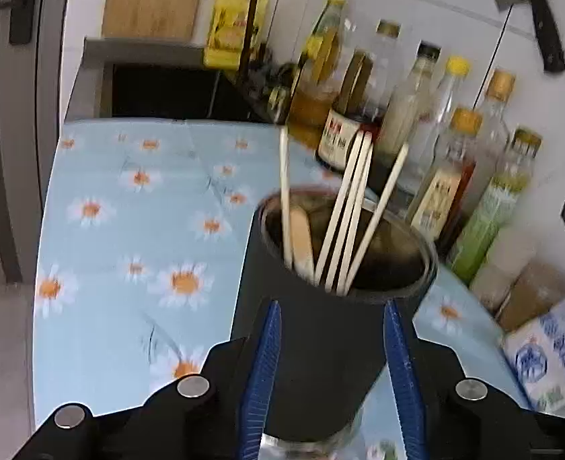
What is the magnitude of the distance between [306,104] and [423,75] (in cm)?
23.9

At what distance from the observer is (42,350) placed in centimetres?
29.1

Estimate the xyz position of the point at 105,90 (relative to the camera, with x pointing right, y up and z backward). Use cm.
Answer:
(-37.9, 28.3, -78.3)

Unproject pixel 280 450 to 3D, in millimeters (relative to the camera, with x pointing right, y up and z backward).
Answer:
(-6, -158, -270)

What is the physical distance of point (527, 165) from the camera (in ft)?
1.35

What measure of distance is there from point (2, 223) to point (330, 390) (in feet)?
4.52

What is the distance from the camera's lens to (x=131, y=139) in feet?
2.04

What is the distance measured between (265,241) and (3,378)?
1.33 meters

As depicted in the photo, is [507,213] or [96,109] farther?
[96,109]

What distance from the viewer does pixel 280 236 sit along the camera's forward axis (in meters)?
0.25

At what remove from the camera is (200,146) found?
25.80 inches

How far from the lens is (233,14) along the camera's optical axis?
1.00 meters

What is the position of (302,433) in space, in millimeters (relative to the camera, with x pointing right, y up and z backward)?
(10, -140, -263)

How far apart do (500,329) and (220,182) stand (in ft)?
1.34

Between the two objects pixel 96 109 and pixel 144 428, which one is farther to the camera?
pixel 96 109

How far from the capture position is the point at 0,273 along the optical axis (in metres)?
1.29

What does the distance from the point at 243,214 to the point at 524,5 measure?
45.9cm

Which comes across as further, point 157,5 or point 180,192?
point 157,5

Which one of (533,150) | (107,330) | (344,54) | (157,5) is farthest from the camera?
(157,5)

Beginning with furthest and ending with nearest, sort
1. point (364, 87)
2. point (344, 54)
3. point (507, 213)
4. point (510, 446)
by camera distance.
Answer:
point (344, 54), point (364, 87), point (507, 213), point (510, 446)

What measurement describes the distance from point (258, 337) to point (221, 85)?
1.06 metres

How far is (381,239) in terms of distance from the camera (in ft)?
0.88

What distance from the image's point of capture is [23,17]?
841 millimetres
